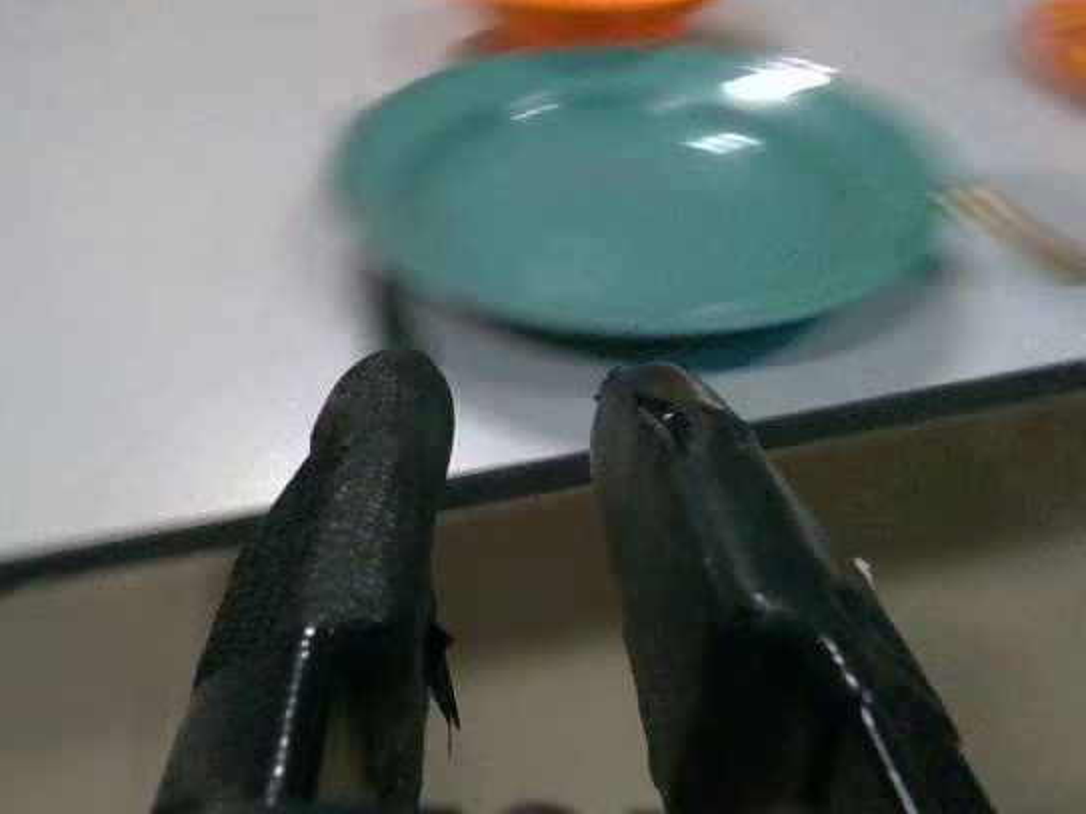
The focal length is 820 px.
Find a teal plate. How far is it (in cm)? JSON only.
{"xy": [647, 195], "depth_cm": 34.0}
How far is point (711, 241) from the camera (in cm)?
31.4
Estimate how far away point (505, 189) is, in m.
0.345
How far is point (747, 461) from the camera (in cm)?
7.1
